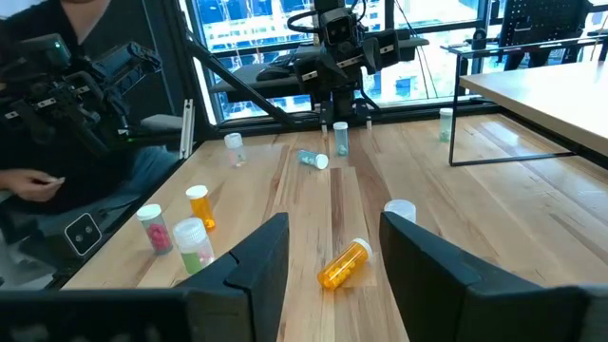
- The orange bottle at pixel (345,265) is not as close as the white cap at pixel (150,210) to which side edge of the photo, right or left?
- Left
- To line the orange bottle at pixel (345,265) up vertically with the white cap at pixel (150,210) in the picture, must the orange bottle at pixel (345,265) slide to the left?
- Yes
